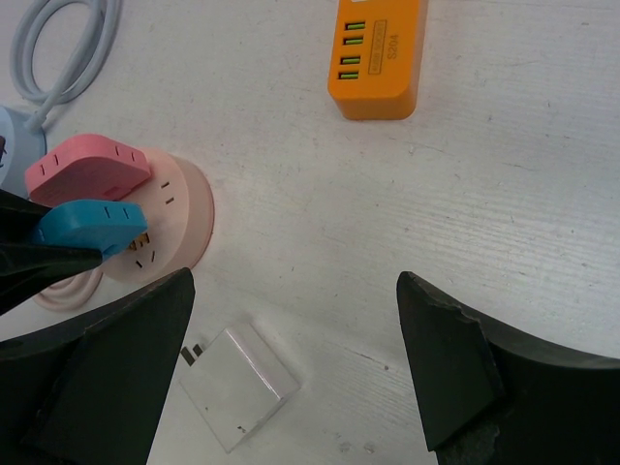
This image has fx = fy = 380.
**Question:** Which object has less sideways clearance from the picture's right border, the orange power strip or the pink plug adapter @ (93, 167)?
**Answer:** the orange power strip

**Question:** In a Cartesian frame with y pointing up over the image, would subtracting the y of the pink plug adapter from the y of the orange power strip give a positive or negative number?
**Answer:** positive

**Question:** Imagine arms parked at each side of the frame. Which arm, right or left, would need to stretch less to reach the pink plug adapter?
**Answer:** left

**Question:** With y growing downward, would a filter keeping objects whose y is smaller than the y of the orange power strip keep the pink plug adapter?
**Answer:** no

